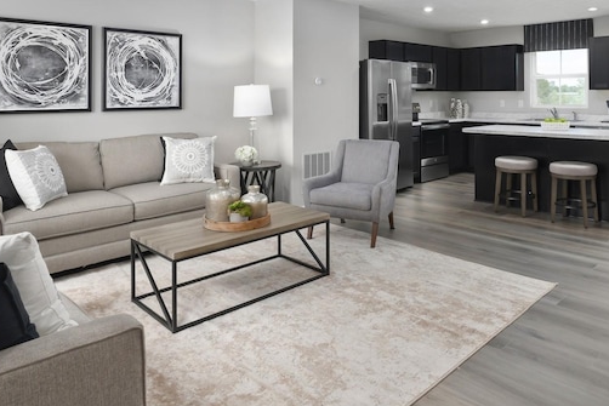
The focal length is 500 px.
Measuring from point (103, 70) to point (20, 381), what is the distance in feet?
13.4

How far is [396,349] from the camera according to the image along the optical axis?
8.68 feet

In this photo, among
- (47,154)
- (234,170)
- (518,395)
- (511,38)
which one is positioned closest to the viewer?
(518,395)

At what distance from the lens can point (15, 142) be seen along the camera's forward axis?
4.32 m

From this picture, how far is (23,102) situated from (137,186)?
3.84 feet

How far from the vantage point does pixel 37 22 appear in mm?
4283

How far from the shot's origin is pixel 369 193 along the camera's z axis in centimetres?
448

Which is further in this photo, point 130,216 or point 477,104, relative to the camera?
point 477,104

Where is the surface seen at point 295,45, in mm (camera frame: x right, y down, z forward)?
(-100, -1750, 5520)

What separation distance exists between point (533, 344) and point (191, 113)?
4.07 metres

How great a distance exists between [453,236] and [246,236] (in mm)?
2376

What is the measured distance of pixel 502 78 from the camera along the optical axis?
8237 millimetres

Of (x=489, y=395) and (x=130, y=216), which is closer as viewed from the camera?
(x=489, y=395)

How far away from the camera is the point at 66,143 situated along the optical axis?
4.38m

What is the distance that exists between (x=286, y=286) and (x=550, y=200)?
11.7 ft

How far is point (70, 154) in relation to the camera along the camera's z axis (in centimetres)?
433

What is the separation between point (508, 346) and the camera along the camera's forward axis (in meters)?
2.67

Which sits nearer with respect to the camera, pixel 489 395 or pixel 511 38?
pixel 489 395

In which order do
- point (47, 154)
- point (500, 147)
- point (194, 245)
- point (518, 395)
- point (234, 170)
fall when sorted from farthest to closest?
point (500, 147) → point (234, 170) → point (47, 154) → point (194, 245) → point (518, 395)

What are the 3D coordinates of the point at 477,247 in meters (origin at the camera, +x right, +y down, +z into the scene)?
(1.50, 0.39, 4.39)

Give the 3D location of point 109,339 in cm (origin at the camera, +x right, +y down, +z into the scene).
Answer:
(-53, 37, 140)

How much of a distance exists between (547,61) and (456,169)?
88.3 inches

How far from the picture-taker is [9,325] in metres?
1.34
